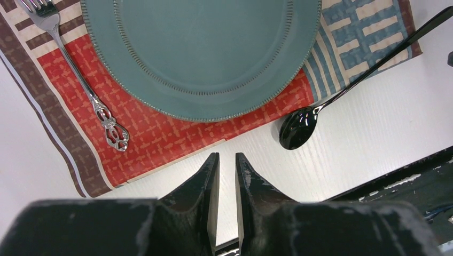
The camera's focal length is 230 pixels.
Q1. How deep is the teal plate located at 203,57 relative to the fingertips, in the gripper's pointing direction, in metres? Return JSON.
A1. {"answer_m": 0.124}

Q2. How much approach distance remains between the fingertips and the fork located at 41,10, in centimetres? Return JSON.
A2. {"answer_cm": 15.2}

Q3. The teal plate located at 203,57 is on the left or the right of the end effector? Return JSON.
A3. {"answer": "left"}

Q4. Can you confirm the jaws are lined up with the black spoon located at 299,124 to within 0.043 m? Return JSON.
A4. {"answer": false}

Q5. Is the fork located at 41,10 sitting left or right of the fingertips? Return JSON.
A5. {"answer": "left"}

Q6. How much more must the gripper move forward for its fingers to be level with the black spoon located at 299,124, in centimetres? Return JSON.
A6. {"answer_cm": 8.2}

